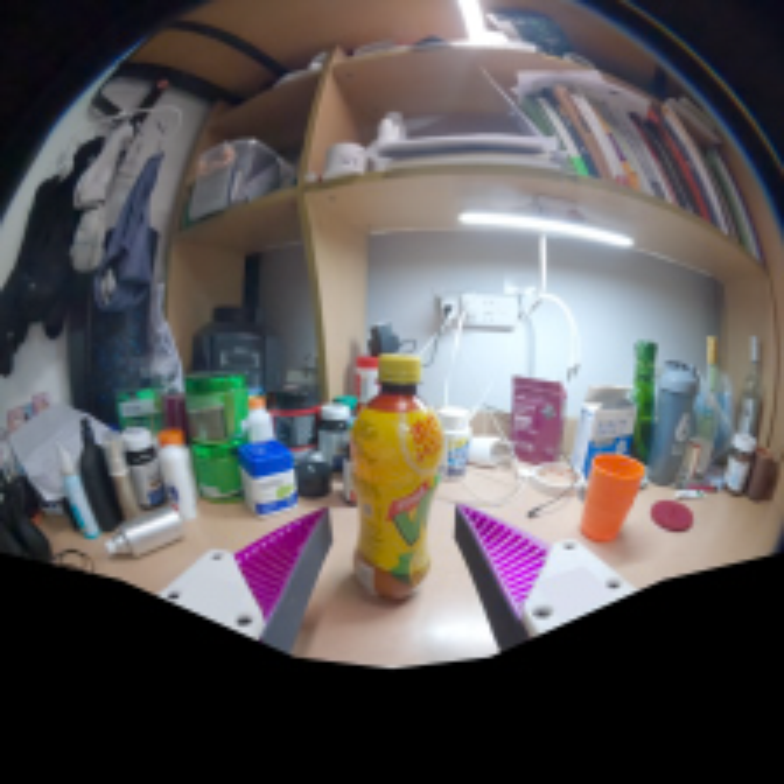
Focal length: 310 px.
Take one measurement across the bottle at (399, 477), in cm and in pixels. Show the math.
True size ≈ 5.7 cm
Endpoints: (355, 477), (439, 477)
Apparent size = 439 − 355 = 84 px
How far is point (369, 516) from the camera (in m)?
0.208
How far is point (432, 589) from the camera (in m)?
0.239
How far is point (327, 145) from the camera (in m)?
0.408
